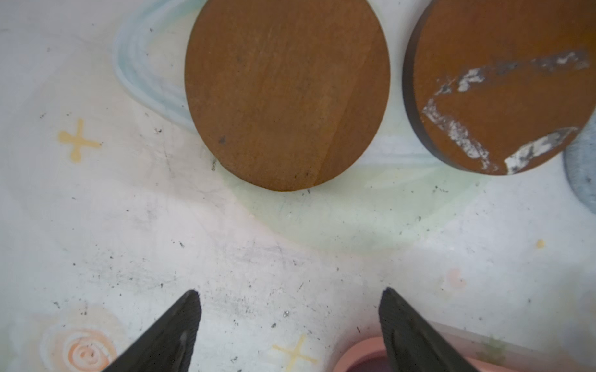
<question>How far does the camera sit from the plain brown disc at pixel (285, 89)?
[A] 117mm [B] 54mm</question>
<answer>[A] 117mm</answer>
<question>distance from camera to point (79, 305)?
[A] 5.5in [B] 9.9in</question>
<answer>[A] 5.5in</answer>
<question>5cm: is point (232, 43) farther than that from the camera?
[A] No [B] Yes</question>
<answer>[B] Yes</answer>
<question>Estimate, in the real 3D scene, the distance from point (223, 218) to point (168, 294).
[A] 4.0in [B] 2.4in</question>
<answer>[B] 2.4in</answer>
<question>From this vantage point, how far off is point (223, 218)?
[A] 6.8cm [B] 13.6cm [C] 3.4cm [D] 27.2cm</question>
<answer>[B] 13.6cm</answer>
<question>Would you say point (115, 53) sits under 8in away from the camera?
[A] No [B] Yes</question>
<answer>[B] Yes</answer>
